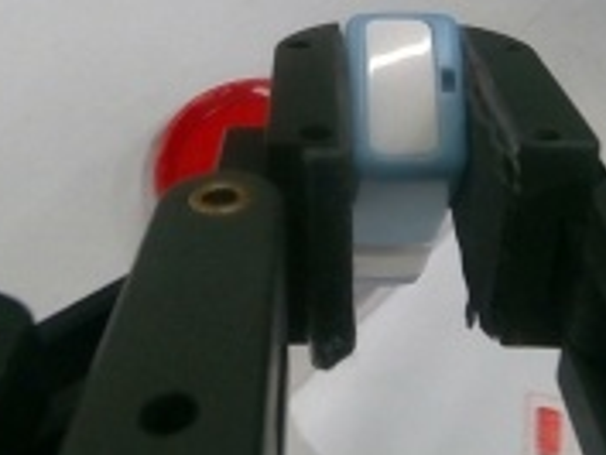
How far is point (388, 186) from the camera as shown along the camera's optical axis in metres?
0.102

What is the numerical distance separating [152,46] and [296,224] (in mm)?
198

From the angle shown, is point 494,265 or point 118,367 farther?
point 494,265

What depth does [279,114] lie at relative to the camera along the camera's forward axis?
9.1 cm

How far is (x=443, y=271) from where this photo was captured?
9.11 inches

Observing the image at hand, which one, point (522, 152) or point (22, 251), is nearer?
point (522, 152)

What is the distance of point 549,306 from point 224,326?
47 mm

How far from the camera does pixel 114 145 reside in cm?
24.0

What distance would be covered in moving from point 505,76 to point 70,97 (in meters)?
0.185

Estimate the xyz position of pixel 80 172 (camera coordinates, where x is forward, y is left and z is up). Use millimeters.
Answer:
(232, 68, 17)

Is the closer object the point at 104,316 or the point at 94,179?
the point at 104,316

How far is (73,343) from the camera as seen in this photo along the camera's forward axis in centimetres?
7.9

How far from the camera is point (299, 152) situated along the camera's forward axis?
8.5cm

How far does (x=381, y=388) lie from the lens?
0.682ft

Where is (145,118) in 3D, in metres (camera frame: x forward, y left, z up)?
(0.247, 0.052, 0.037)

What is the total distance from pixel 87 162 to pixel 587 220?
0.181 metres

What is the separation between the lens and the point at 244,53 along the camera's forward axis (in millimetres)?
271
